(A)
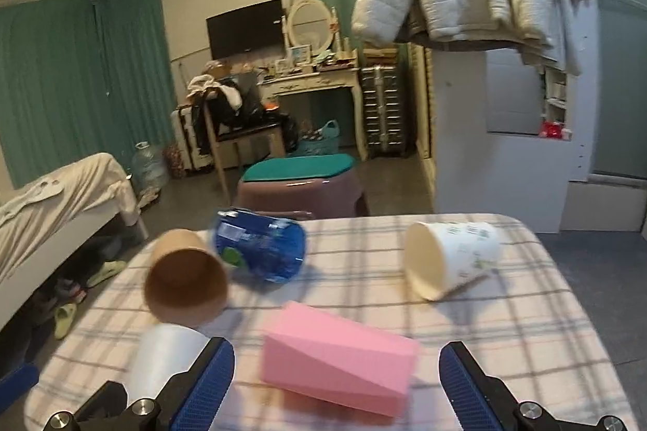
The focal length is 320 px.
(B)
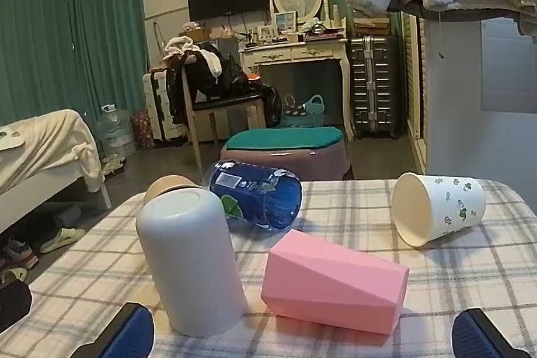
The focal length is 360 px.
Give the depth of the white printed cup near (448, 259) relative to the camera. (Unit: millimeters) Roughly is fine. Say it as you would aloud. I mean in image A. two hundred fifty-three millimetres
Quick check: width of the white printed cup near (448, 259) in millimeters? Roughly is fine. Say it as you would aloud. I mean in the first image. sixty-two millimetres
